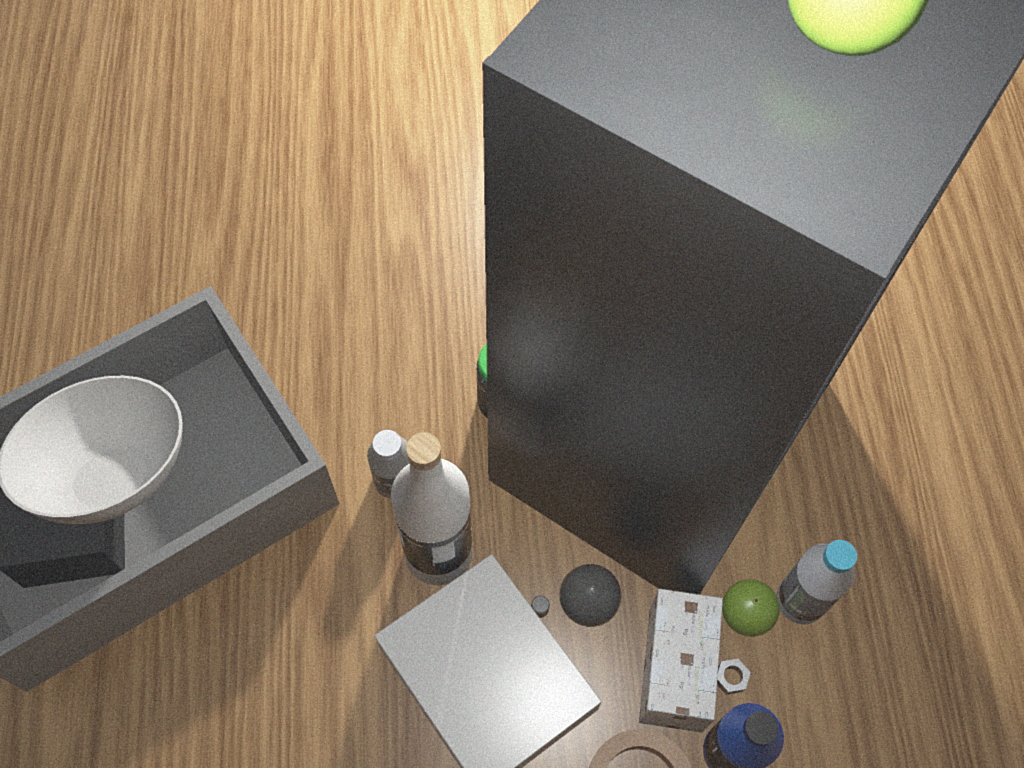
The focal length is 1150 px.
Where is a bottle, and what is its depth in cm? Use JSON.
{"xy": [744, 738], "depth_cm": 107.2}
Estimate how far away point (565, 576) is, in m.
1.231
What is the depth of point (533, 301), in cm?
90.2
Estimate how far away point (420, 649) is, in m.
1.186
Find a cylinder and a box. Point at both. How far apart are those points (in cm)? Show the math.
Cylinder: at (540, 606), depth ≈ 123.5 cm
Box: at (681, 661), depth ≈ 115.5 cm
Offset in the image plane ≈ 14.6 cm
Depth offset = 123.5 - 115.5 = 8.0 cm
Distance = √(offset in the image plane² + depth offset²) = √(14.6² + 8.0²) = 16.6 cm
